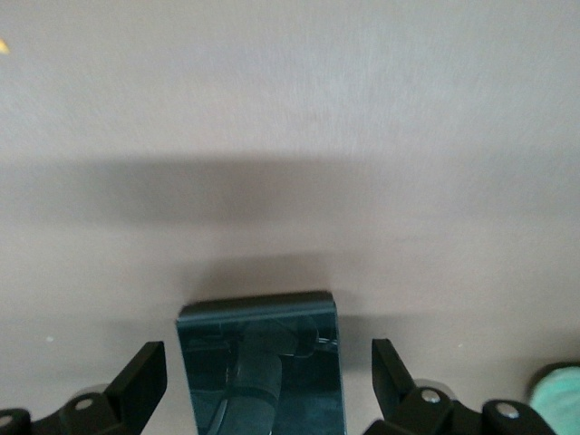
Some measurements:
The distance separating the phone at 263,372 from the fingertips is 0.014 meters.
